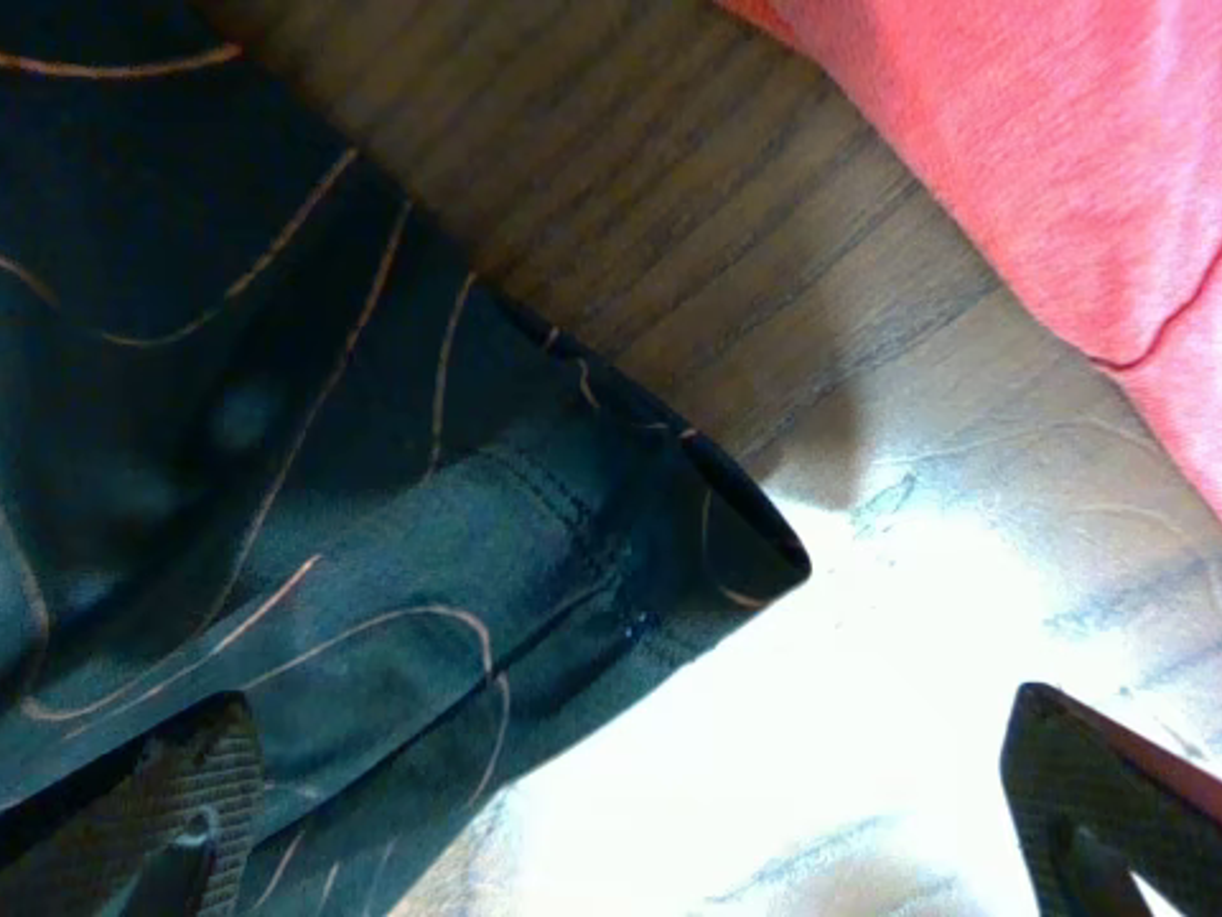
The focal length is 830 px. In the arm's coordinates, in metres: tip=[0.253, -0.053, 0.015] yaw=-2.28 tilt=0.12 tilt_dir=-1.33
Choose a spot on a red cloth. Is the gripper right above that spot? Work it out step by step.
Red cloth: pixel (1177, 151)
Where the gripper would land: (613, 663)
Gap right in the image ~ 0.063 m
Gap up in the image ~ 0.066 m
Image right, in the arm's axes = (cos(yaw), sin(yaw)) = (cos(-2.28), sin(-2.28)) = (-0.651, -0.759)
Image up, in the arm's axes = (-sin(yaw), cos(yaw)) = (0.759, -0.651)
Move = gap right * image right + gap up * image up = 0.063 * (-0.651, -0.759) + 0.066 * (0.759, -0.651) = (0.009, -0.091) m
Target = tip + move = (0.253, -0.053) + (0.009, -0.091) = (0.262, -0.144) m
Length of the move = sqrt(0.009**2 + (-0.091)**2) = 0.091 m
Lined up (within 0.02 m)? 0.091 >= 0.02, so no
